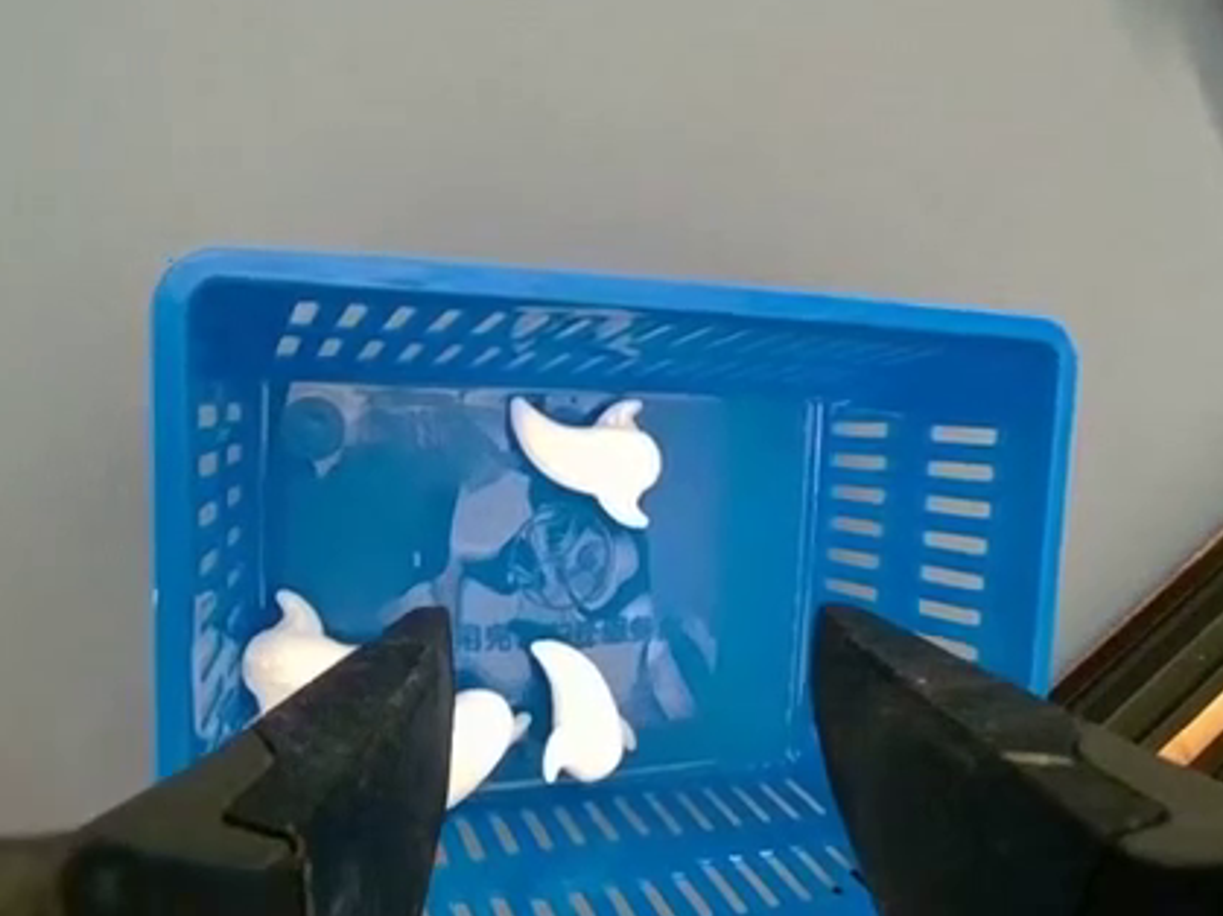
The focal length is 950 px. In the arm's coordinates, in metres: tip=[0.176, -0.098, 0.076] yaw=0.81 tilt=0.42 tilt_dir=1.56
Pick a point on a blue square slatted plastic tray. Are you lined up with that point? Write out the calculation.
Blue square slatted plastic tray: at (961, 392)
Going straight down, the gripper lands at: (458, 561)
Error right in the image ~ 0.091 m
Error up in the image ~ 0.034 m
Image right, in the arm's axes = (cos(yaw), sin(yaw)) = (cos(0.81), sin(0.81)) = (0.689, 0.724)
Image up, in the arm's axes = (-sin(yaw), cos(yaw)) = (-0.724, 0.689)
Move = error right * image right + error up * image up = 0.091 * (0.689, 0.724) + 0.034 * (-0.724, 0.689) = (0.038, 0.089) m
Goal = tip + move = (0.176, -0.098) + (0.038, 0.089) = (0.214, -0.009) m
Length of the move = sqrt(0.038**2 + 0.089**2) = 0.097 m
Lined up (within 0.02 m)? 0.097 >= 0.02, so no
